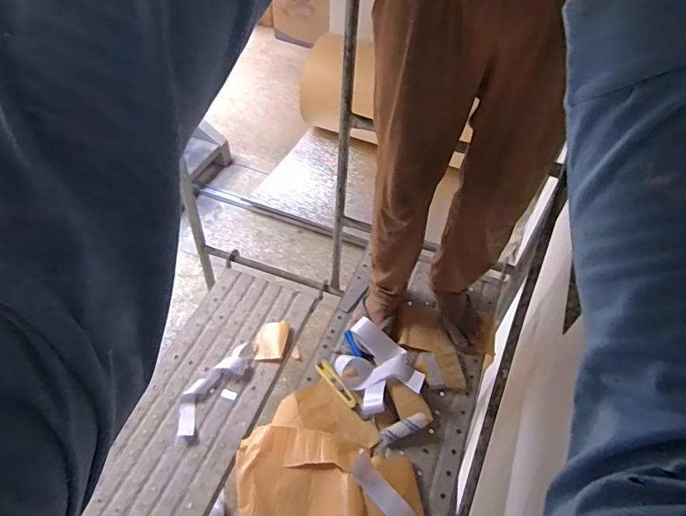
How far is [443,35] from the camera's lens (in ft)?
2.068

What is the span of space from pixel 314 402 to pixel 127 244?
37.71 inches

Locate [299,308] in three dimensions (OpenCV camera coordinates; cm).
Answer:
(-16.1, 18.7, 170.9)

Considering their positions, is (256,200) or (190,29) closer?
(190,29)

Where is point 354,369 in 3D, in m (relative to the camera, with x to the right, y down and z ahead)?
(0.028, 0.281, 1.156)

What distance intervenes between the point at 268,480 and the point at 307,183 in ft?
6.877

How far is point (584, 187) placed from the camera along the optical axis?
218 millimetres

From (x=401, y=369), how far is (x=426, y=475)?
0.773ft

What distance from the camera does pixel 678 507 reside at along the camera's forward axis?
0.183 metres

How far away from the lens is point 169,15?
17.1cm

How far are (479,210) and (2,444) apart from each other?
834 mm

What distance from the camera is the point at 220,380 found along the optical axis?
1533 millimetres

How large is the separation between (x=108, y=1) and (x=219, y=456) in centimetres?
145.0

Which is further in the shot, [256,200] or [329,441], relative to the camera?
[256,200]

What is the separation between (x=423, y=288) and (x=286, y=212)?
1.373 metres

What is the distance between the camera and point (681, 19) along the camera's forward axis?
168 millimetres

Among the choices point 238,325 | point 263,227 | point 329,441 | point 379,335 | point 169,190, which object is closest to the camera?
point 169,190

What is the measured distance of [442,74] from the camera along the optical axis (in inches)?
26.17

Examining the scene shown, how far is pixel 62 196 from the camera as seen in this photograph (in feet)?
0.593

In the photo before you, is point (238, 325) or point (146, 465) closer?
point (146, 465)

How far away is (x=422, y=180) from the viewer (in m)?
0.823

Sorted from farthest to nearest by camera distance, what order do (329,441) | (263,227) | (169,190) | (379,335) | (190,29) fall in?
(263,227)
(379,335)
(329,441)
(169,190)
(190,29)

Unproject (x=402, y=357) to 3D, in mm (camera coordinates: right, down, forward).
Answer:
(144, 241, 1109)
